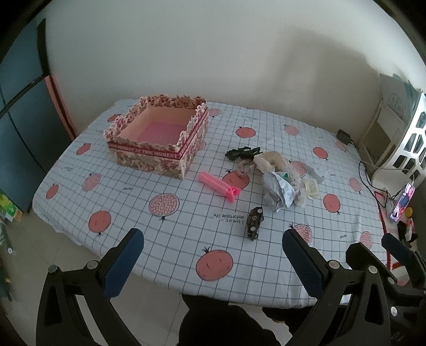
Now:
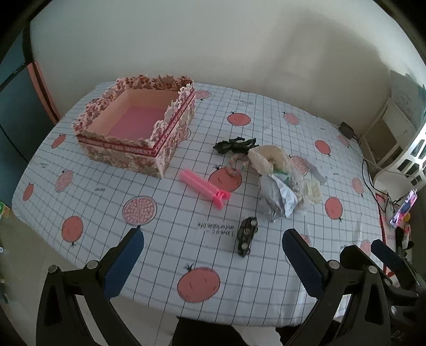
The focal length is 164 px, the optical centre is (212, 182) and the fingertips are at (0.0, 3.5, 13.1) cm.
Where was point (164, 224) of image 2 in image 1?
[186, 215]
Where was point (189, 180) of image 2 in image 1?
[206, 180]
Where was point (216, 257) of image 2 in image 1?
[229, 241]
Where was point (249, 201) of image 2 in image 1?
[255, 196]
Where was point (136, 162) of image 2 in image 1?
[162, 165]
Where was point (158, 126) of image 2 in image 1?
[182, 135]
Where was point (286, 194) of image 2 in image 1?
[284, 186]
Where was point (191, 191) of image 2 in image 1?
[208, 189]
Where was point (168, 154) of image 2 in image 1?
[189, 160]
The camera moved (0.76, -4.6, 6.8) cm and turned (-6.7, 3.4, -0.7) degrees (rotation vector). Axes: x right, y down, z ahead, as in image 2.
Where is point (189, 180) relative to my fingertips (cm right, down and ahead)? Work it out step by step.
In image 1: (206, 180)
Lens distortion: small
Without the rotation = (206, 180) rotated by (6.7, -3.4, 0.7) degrees = (196, 161)
Disparity in y = 161 − 180 = -19 px
Pixels from centre = 161 − 182 = -21 px
Depth = (focal length × move down − pixels from centre × move ahead) ÷ disparity = (164 × (-4.6) − (-21) × 6.8) ÷ (-19) = (-754.4 − (-142.8)) ÷ (-19) = -611.6 ÷ (-19) = 32.2 cm
Right of the camera = (x − centre x) × depth ÷ focal length = (189 − 212) × 32.2 ÷ 164 = -4.5 cm
Down from the camera = (y − centre y) × depth ÷ focal length = (180 − 182) × 32.2 ÷ 164 = -0.4 cm
From the fingertips = (right, down, depth) − fingertips = (-4.5, -0.4, 32.2) − (0.0, 3.5, 13.1) = (-4.5, -3.9, 19.1) cm
Is that point where the fingertips would close? no
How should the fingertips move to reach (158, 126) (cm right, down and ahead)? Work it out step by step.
In image 1: (182, 135)
Lens distortion: too large to triangulate
Estimated depth ≈ 25.5 cm
Right of the camera ≈ -9.0 cm
Down from the camera ≈ -9.4 cm
From the fingertips = (right, down, depth) − fingertips = (-9.0, -9.4, 25.5) − (0.0, 3.5, 13.1) = (-9.0, -12.9, 12.4) cm
Is that point where the fingertips would close? no
